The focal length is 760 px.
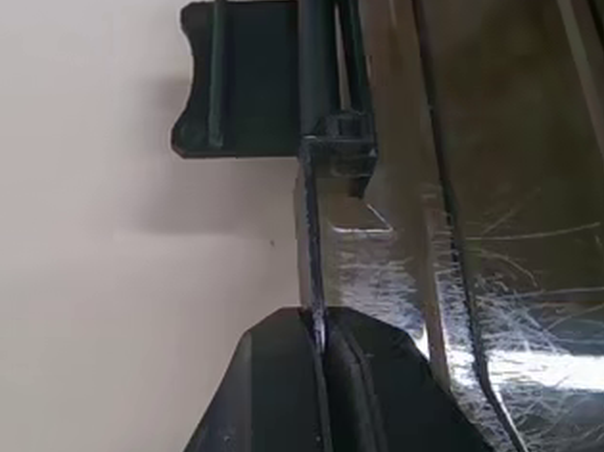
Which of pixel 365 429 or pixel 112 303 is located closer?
pixel 365 429

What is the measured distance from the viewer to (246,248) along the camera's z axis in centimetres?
12.2

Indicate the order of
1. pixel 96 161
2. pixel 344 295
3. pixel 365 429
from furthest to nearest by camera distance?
pixel 96 161 > pixel 344 295 > pixel 365 429

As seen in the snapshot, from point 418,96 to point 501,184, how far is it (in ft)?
0.068

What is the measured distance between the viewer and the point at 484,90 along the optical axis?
131 mm

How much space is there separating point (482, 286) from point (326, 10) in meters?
0.050

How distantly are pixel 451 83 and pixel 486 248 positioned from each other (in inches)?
1.24

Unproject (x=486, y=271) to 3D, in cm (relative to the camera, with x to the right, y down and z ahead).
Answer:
(2.7, 0.7, 11.4)

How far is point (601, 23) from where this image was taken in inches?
5.47

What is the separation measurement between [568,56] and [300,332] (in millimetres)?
79

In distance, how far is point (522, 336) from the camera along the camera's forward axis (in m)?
0.110

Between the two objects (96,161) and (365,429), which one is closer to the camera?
(365,429)

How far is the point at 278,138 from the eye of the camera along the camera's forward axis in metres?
0.116

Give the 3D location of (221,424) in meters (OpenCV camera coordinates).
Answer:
(-0.008, 0.019, 0.069)

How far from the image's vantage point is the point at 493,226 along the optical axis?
11.8cm

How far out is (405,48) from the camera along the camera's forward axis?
135 mm

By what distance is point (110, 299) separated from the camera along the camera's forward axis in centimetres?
12.0

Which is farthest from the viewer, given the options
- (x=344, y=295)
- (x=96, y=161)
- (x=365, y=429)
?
(x=96, y=161)

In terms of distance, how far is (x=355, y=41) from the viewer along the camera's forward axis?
0.395 feet

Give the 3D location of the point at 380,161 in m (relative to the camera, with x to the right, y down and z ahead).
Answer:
(0.012, -0.010, 0.123)

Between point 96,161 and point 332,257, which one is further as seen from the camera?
point 96,161

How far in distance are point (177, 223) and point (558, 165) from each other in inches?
2.45
